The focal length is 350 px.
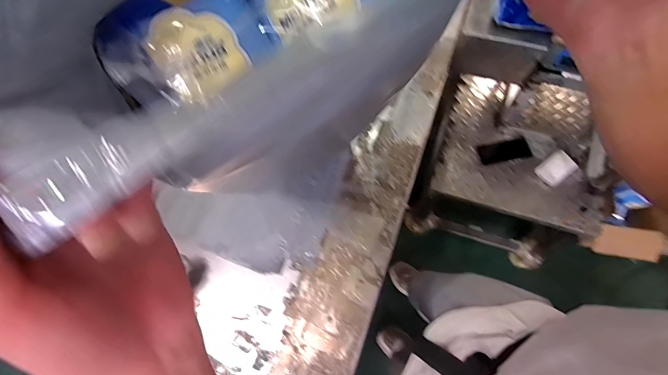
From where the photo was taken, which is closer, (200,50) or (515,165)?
(200,50)

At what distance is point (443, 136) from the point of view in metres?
1.128

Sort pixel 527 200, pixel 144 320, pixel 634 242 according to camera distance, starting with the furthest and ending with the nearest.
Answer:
pixel 634 242, pixel 527 200, pixel 144 320

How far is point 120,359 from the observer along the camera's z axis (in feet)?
0.463

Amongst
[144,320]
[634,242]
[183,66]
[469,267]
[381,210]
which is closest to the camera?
[144,320]

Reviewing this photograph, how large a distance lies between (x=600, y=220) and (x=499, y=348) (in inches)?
30.38

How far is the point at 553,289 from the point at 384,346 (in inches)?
26.51

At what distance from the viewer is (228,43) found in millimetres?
204

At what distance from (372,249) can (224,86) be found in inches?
23.29

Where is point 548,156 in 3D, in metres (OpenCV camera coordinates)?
(0.646, -0.092, 1.042)

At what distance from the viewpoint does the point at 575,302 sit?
1.267 metres

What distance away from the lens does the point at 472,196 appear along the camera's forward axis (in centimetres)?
106.0

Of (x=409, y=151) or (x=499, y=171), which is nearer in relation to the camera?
(x=409, y=151)

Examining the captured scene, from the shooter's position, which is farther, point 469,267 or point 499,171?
point 469,267

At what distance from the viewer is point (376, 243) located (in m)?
0.748

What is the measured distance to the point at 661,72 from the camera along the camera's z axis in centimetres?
24.1

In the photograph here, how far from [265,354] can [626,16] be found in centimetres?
72.8

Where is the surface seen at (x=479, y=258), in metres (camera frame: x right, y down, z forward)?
(0.596, 0.293, 1.417)

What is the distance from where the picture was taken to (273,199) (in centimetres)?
78.9

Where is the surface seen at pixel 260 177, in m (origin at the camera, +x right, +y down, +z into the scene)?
(-0.169, -0.024, 0.792)

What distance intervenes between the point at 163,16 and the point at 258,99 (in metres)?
0.577

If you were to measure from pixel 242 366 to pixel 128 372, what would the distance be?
61.1cm

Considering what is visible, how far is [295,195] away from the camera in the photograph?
790 mm
